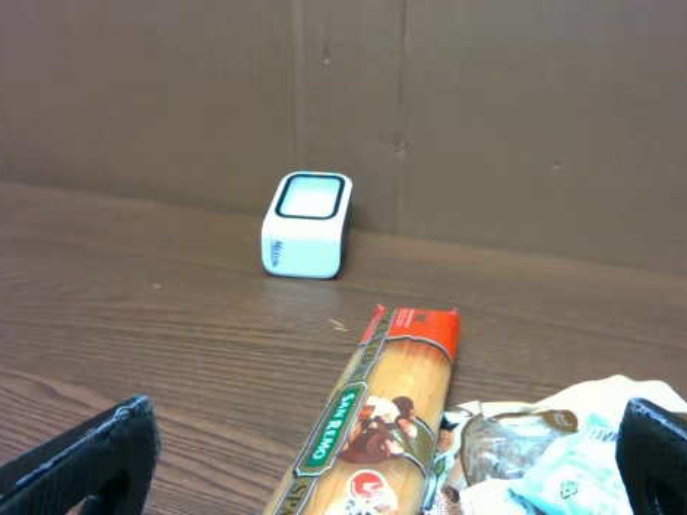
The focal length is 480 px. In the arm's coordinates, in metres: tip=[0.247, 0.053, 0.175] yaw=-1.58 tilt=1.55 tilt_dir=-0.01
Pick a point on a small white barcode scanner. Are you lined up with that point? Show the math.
Small white barcode scanner: at (307, 221)
Where the gripper would land, going straight down: below the picture
Error right in the picture ≈ -0.084 m
Error up in the picture ≈ 0.419 m
Picture right, in the arm's axes = (cos(yaw), sin(yaw)) = (cos(-1.58), sin(-1.58)) = (-0.009, -1.000)
Picture up, in the arm's axes = (-sin(yaw), cos(yaw)) = (1.000, -0.009)
Move = error right × picture right + error up × picture up = -0.084 × (-0.009, -1.000) + 0.419 × (1.000, -0.009) = (0.420, 0.080) m
New position = tip + move = (0.247, 0.053) + (0.420, 0.080) = (0.667, 0.133) m
Distance to move = √(0.420² + 0.080²) = 0.428 m
Lined up (within 0.02 m)? 0.428 ≥ 0.02, so no
